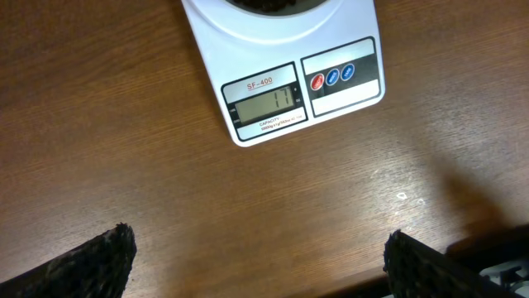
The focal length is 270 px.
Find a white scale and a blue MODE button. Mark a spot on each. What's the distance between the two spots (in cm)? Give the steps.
White scale: at (293, 59), depth ≈ 23.2 cm
Blue MODE button: at (348, 70), depth ≈ 24.2 cm
Offset in the image plane ≈ 5.2 cm
Depth offset = 24.2 − 23.2 = 1.0 cm
Total distance = √(offset in the image plane² + depth offset²) = √(5.2² + 1.0²) = 5.3 cm
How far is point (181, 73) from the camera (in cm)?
24.8
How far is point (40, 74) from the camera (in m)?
0.238
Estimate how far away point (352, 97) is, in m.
0.252
